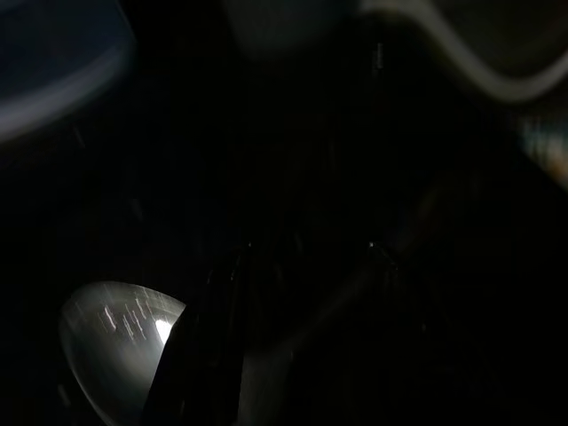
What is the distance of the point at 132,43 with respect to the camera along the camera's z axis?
1.200 ft

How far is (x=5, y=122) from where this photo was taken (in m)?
0.308

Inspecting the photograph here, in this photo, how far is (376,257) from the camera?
10.4cm

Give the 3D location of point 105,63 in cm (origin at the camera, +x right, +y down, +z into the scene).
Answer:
(-17.6, -15.2, 34.3)

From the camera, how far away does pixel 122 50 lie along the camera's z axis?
14.00 inches

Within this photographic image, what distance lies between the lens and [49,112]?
319mm

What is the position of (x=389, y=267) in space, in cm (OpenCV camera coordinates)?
(2.8, 1.3, 9.5)

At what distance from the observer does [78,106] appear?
324 millimetres

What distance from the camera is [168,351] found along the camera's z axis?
0.236 ft

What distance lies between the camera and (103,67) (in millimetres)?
341

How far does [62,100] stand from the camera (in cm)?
32.4
